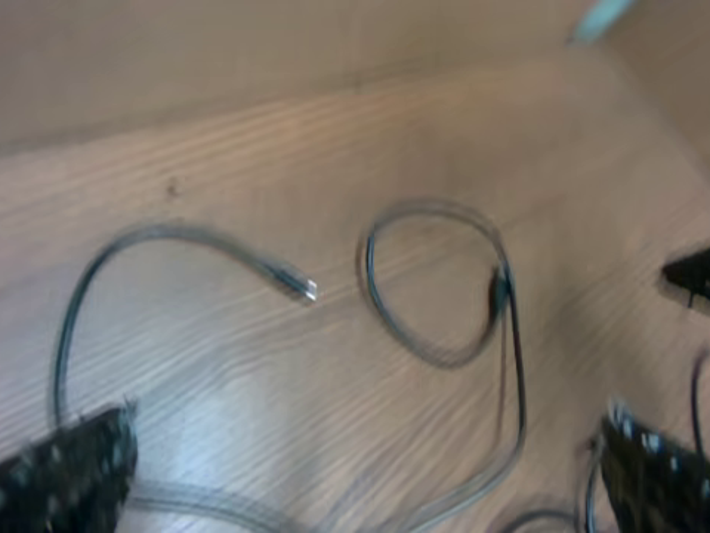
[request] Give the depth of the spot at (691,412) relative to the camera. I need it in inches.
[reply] 15.9
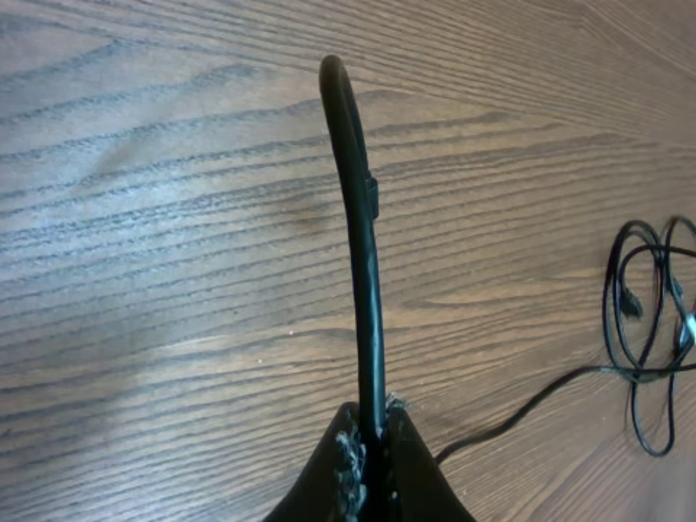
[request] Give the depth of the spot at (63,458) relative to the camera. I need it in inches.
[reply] 7.0
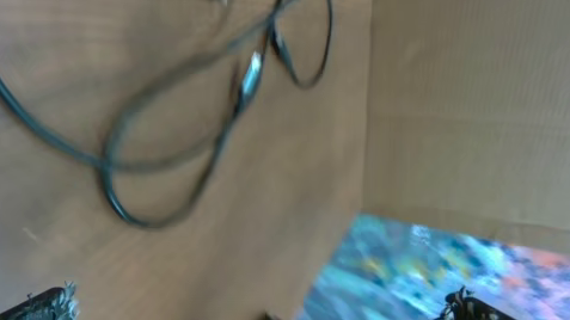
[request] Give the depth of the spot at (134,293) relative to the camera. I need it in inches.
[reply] 9.8
